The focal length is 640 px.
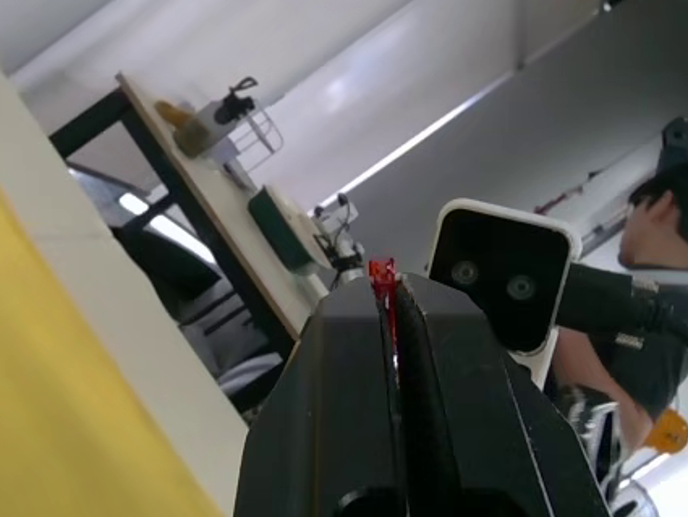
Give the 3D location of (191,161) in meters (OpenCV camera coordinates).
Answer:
(-0.321, -0.204, 1.327)

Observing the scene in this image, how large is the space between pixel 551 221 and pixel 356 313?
13.8 centimetres

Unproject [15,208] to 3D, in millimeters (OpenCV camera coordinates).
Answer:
(-311, -47, 589)

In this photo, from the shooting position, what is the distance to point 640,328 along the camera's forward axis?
0.194 meters

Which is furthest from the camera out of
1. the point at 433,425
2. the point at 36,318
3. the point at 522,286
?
the point at 36,318

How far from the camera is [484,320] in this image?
3.09 inches

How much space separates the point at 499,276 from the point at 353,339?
0.144m

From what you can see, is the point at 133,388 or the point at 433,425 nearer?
the point at 433,425

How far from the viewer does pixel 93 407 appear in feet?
1.483

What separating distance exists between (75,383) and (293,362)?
1.402ft

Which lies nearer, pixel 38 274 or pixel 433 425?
pixel 433 425

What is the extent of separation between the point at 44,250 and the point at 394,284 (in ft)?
1.860

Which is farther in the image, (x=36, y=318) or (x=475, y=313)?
(x=36, y=318)

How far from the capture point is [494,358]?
0.235 feet

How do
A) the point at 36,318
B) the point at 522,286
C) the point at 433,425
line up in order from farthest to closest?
the point at 36,318 > the point at 522,286 > the point at 433,425

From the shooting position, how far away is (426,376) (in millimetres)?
72

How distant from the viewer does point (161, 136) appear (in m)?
1.235

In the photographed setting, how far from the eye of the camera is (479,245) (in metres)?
0.211

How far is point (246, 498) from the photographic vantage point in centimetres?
6.1

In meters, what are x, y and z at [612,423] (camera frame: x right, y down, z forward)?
(0.103, 0.064, 0.248)

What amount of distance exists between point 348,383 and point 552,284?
0.149 m

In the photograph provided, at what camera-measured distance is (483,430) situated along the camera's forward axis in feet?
0.206
